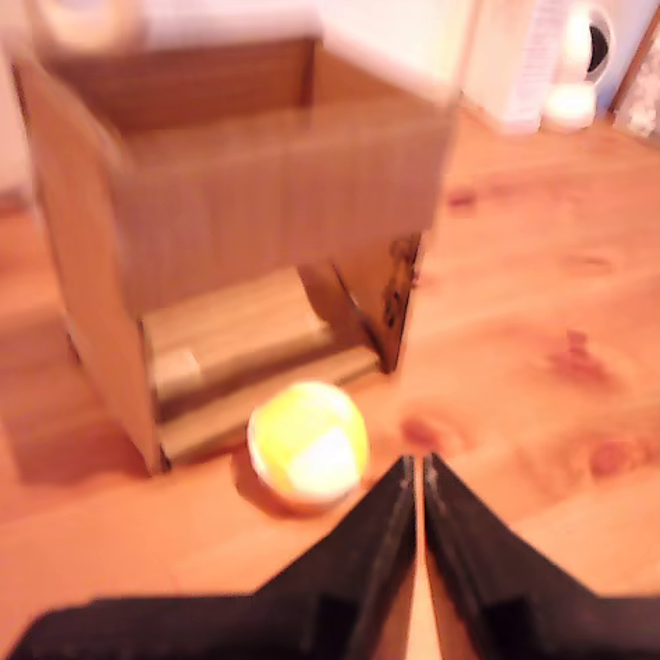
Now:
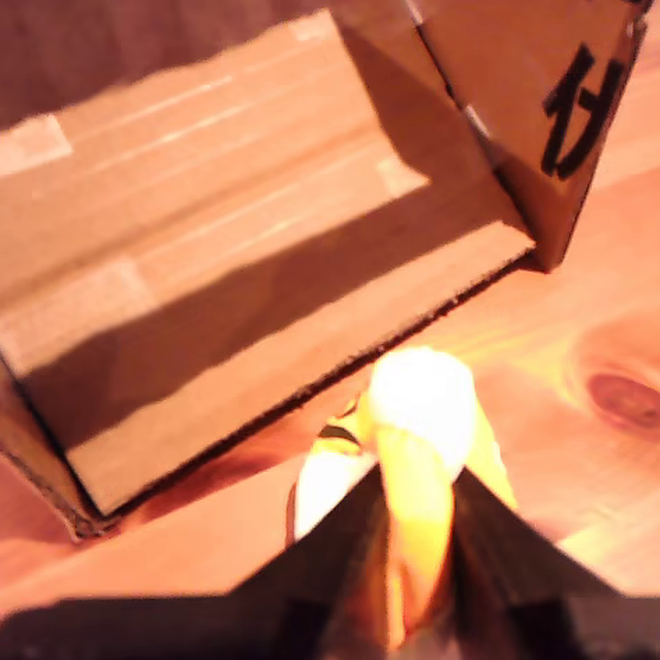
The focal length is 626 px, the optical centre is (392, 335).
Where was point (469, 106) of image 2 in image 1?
[353, 293]
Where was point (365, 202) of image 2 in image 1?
[299, 333]
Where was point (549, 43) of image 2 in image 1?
[381, 271]
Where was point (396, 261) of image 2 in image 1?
[312, 360]
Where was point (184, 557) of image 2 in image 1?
[200, 481]
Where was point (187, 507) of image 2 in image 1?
[202, 462]
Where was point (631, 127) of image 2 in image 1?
[444, 310]
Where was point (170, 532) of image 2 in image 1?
[193, 471]
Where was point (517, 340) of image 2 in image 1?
[369, 403]
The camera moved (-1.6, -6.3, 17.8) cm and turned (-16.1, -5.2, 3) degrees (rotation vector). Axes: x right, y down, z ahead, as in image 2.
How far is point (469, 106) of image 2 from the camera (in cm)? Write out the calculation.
Same point in image 1: (353, 293)
Lens distortion: small
Without the rotation = (353, 293) rotated by (16.1, 5.2, -3) degrees = (402, 109)
Disparity in x = 402 - 469 = -67 px
Pixels from centre = 402 - 392 = 10 px
Depth = (focal length * move right - pixels from centre * move ahead) / disparity = (626 * (-1.6) - 10 * 17.8) / (-67) = (-1001.6 - 178) / (-67) = -1179.6 / (-67) = 17.6 cm
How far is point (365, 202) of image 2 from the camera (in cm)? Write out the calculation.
Same point in image 1: (299, 333)
Lens distortion: small
Without the rotation = (299, 333) rotated by (16.1, 5.2, -3) degrees = (350, 157)
Disparity in y = 157 - 202 = -45 px
Pixels from centre = 157 - 335 = -178 px
Depth = (focal length * move down - pixels from centre * move ahead) / disparity = (626 * (-6.3) - (-178) * 17.8) / (-45) = (-3943.8 - (-3168.4)) / (-45) = -775.4 / (-45) = 17.2 cm
